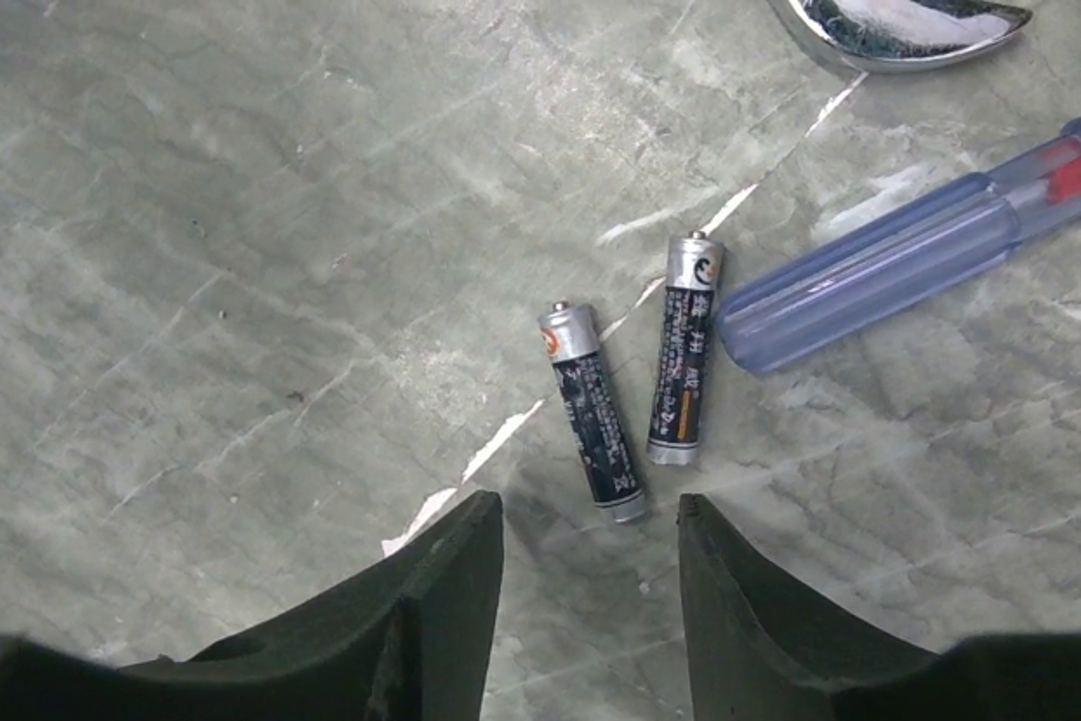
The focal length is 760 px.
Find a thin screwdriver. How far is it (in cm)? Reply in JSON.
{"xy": [951, 235], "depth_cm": 12.5}
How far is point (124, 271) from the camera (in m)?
0.159
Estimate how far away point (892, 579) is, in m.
0.151
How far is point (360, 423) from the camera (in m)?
0.159
